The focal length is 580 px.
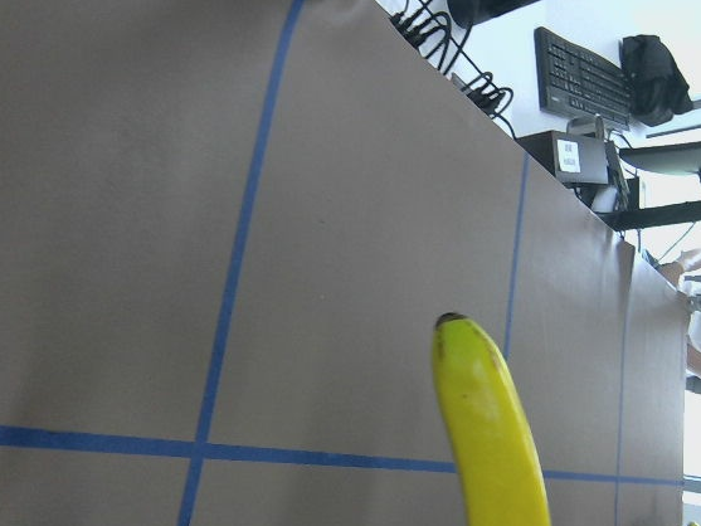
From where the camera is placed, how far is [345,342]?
489 millimetres

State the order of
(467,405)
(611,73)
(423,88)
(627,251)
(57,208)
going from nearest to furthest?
(467,405) < (57,208) < (423,88) < (627,251) < (611,73)

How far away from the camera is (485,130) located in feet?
2.234

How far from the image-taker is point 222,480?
0.392 metres

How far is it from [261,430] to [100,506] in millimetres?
119

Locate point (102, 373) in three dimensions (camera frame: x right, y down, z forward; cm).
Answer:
(-14.4, 6.4, 33.9)

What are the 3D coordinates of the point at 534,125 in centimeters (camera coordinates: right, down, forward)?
(32.5, -24.4, 103.7)

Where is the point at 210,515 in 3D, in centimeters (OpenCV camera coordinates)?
(-9.3, 16.7, 38.4)

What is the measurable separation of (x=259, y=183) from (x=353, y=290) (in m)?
0.127

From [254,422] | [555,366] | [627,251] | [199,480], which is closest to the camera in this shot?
[199,480]

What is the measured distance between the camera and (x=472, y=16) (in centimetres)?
80.8

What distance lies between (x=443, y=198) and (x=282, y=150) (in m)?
0.219

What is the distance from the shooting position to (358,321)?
0.501 metres

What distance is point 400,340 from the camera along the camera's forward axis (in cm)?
54.3

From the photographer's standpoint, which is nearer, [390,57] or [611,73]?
[390,57]

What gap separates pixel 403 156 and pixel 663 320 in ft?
2.803

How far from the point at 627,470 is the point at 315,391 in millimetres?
736

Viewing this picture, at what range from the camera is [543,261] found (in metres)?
0.774

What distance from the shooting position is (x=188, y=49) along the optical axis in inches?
15.56

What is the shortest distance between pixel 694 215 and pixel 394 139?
0.804m

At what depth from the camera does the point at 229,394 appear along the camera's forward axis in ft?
1.316

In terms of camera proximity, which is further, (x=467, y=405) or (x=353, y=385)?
(x=353, y=385)

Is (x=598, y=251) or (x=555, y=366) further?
(x=598, y=251)
